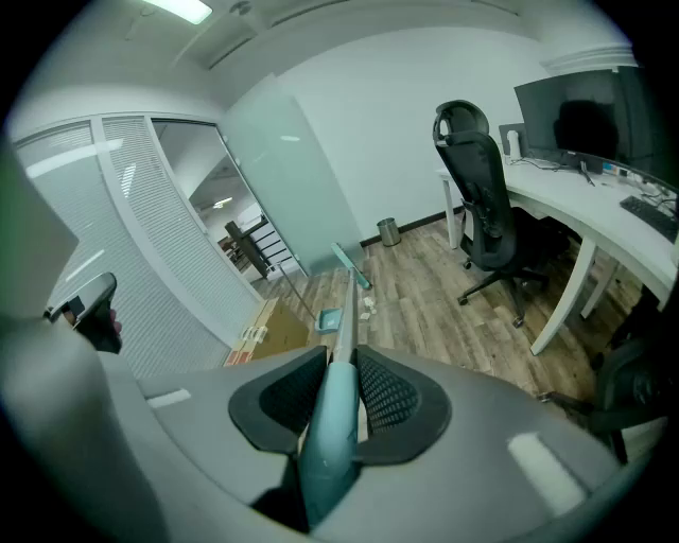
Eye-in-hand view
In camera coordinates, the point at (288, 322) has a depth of 116.6 centimetres.
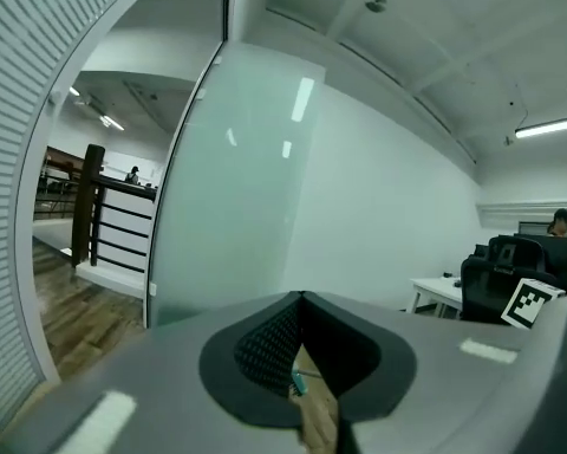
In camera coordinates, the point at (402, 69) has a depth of 173.8 centimetres.
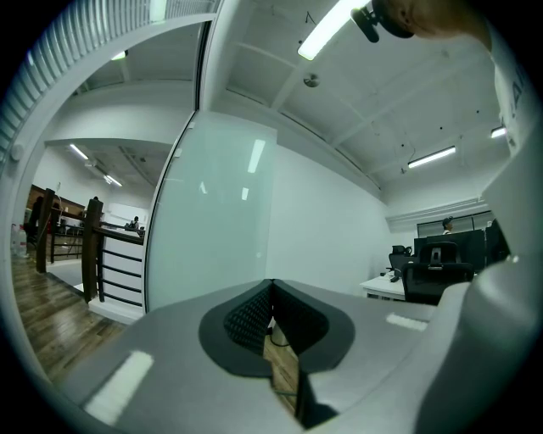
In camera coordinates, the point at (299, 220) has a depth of 162.0 centimetres.
